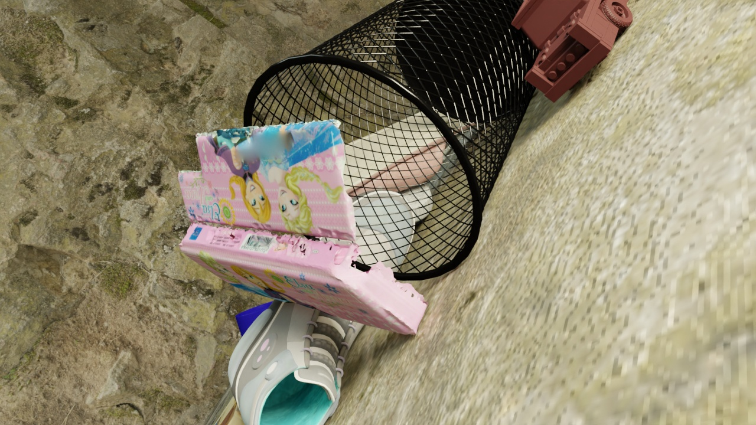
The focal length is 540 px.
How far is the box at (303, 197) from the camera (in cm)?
40.6
